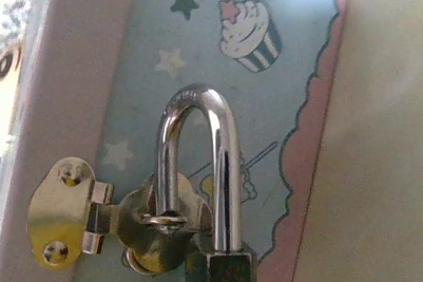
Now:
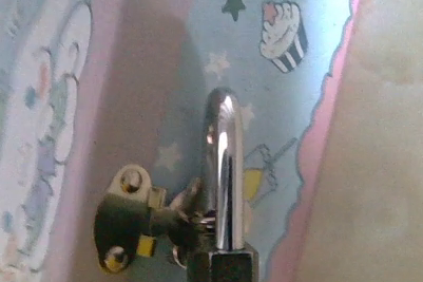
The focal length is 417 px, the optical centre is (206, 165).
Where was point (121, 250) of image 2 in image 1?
moved
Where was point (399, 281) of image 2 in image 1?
out of view
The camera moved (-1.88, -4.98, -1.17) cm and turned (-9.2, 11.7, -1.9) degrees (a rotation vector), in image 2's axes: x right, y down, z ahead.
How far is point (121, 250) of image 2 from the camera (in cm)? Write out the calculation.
In image 1: it moved, so can't triangulate
Estimated depth ≈ 8.3 cm
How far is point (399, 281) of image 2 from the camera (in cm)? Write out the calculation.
In image 1: out of view, so can't triangulate
Estimated depth ≈ 10.3 cm
